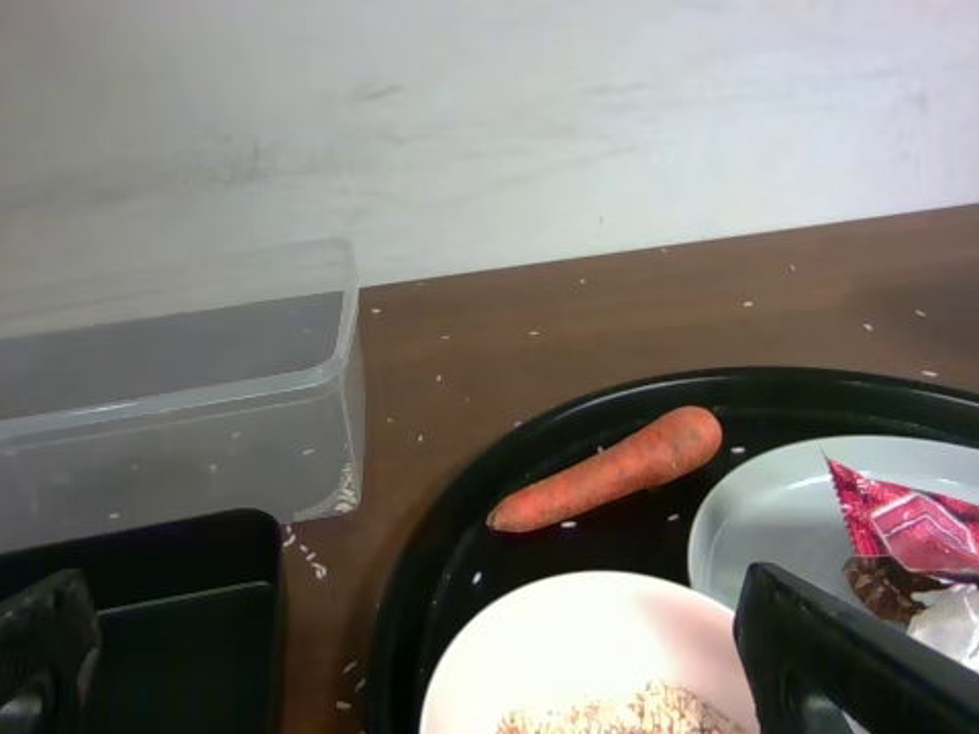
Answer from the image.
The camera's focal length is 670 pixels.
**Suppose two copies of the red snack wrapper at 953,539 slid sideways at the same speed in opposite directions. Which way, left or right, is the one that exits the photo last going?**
left

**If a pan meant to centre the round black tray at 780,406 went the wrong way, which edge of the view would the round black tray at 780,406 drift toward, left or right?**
right

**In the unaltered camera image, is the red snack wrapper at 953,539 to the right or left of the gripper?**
right

